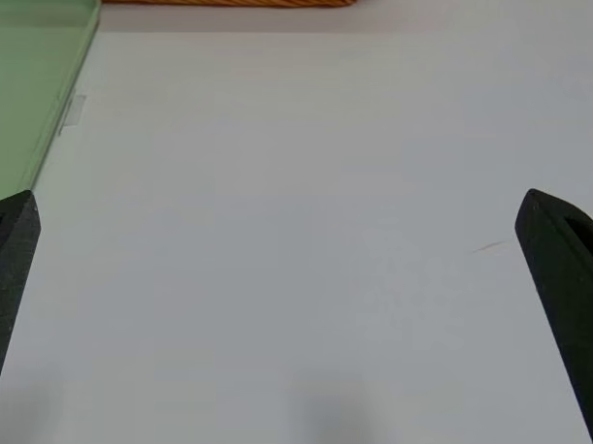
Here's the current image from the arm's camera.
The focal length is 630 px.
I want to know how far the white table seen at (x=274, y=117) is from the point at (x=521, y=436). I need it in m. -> About 0.206 m apart.
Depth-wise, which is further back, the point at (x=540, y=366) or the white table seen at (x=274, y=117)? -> The white table seen at (x=274, y=117) is farther.
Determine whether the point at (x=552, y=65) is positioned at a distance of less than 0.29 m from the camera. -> no
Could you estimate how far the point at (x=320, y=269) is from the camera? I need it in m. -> The point at (x=320, y=269) sits about 0.265 m away.
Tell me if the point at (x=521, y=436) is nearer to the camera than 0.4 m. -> yes
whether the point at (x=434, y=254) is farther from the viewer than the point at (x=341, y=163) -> no
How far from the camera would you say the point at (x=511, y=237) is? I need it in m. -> Close to 0.290 m.
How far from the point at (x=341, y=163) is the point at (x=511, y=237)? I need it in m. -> Looks like 0.087 m.
